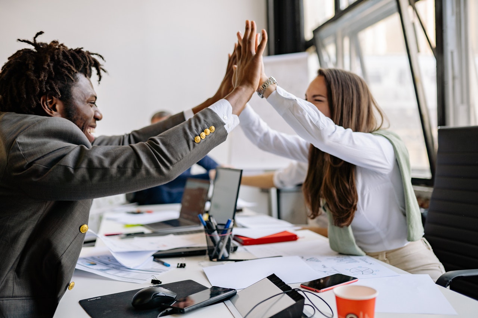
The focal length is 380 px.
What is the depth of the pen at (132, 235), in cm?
167.8
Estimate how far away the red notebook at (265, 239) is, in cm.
151.5
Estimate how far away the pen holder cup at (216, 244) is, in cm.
127.9
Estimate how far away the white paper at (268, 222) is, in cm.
196.0
